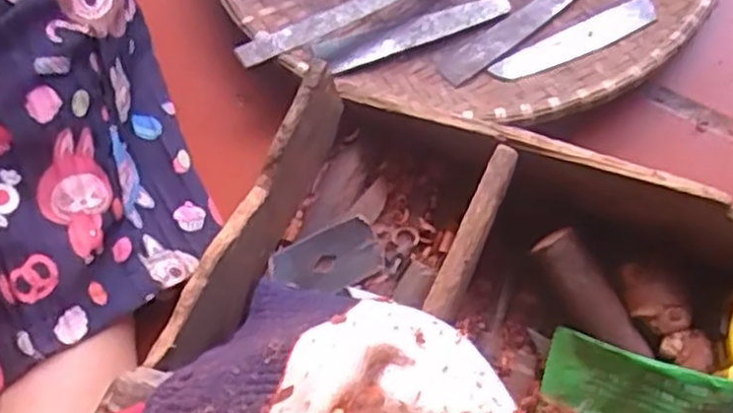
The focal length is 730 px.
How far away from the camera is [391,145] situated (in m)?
0.388

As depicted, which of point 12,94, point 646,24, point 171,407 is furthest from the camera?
point 646,24

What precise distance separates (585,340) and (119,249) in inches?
9.60

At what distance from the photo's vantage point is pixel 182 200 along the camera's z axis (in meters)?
0.425

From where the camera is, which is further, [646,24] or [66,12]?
[646,24]

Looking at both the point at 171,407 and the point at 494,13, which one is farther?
the point at 494,13

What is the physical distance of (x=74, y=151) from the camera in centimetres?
38.1

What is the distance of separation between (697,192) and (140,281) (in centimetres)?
28.3

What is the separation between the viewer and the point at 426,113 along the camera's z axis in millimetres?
363

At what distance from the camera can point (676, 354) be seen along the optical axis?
0.334 metres

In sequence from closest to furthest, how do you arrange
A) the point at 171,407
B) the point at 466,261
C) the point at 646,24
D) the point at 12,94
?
the point at 171,407 → the point at 466,261 → the point at 12,94 → the point at 646,24

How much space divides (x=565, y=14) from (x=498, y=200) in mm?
186

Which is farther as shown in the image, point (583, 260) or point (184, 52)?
point (184, 52)

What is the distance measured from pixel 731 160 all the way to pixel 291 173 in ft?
0.872

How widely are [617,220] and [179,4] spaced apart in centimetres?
30.8

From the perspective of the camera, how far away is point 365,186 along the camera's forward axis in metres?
0.387

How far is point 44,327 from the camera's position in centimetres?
36.9

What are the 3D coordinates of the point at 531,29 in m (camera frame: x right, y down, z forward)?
(0.107, -0.114, 0.463)

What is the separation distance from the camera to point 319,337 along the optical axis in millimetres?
261

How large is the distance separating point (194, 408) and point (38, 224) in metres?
0.165

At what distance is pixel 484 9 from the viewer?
0.465 m

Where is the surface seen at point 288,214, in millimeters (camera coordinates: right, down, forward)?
(-38, 4, 370)

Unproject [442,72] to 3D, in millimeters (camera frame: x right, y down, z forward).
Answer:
(49, -84, 454)
